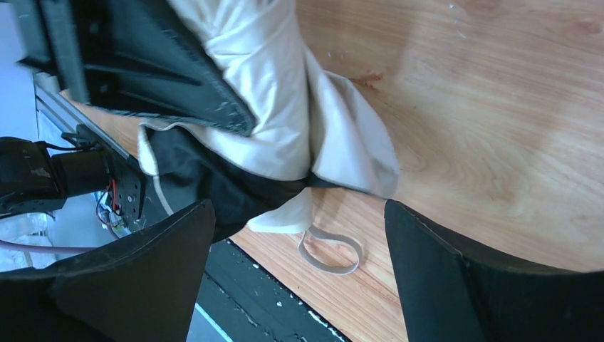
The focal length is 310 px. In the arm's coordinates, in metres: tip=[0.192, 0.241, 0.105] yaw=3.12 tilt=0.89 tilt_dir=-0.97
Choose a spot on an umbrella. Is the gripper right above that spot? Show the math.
Umbrella: pixel (318, 145)
Spot straight below the gripper: (366, 173)
Error right in the image ≈ -0.002 m
Error up in the image ≈ 0.026 m
Image right, in the arm's axes = (cos(yaw), sin(yaw)) = (cos(3.12), sin(3.12)) = (-1.000, 0.022)
Image up, in the arm's axes = (-sin(yaw), cos(yaw)) = (-0.022, -1.000)
Move = error right * image right + error up * image up = -0.002 * (-1.000, 0.022) + 0.026 * (-0.022, -1.000) = (0.001, -0.026) m
Goal = tip + move = (0.192, 0.241) + (0.001, -0.026) = (0.193, 0.215) m
Length of the move = sqrt(0.001^2 + (-0.026)^2) = 0.026 m
Lined up (within 0.02 m)? 0.026 >= 0.02, so no
